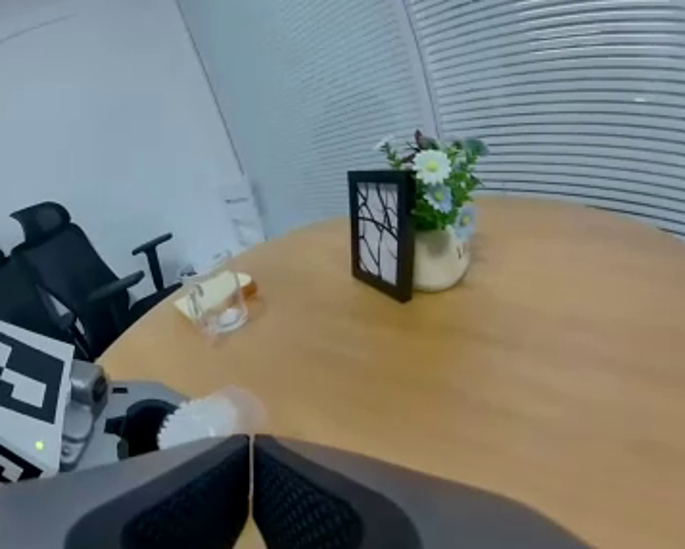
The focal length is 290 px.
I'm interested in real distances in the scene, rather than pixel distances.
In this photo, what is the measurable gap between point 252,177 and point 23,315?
56.98 inches

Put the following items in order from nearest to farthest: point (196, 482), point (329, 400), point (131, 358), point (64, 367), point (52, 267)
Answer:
point (196, 482) → point (64, 367) → point (329, 400) → point (131, 358) → point (52, 267)

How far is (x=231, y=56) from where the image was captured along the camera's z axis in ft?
3.71

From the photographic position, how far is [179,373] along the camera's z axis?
0.31 metres

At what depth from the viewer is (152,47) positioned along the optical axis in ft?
3.81

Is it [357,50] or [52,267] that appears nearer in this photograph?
[357,50]

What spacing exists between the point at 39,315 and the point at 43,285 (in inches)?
13.46

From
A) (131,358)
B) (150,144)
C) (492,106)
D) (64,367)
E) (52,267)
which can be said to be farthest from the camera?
(150,144)

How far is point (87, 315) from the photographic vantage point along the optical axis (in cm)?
89.2

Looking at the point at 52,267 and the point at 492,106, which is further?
the point at 52,267

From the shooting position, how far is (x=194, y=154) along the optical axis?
1495 millimetres

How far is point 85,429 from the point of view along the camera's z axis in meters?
0.11

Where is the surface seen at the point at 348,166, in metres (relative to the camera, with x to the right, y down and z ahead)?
(0.031, -0.397, 1.062)

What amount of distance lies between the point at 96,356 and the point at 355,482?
1420 mm

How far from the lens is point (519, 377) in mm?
244

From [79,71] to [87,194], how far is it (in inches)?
27.53

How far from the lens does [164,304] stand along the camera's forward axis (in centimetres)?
51.1

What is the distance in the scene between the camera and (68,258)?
977mm

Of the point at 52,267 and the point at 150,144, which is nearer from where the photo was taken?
the point at 52,267

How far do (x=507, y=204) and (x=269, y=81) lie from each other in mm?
1017

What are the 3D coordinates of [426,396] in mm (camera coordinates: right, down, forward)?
(76, 103, 244)

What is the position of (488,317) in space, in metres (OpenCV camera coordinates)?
(0.164, 0.045, 0.323)

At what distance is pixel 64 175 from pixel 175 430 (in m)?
1.70
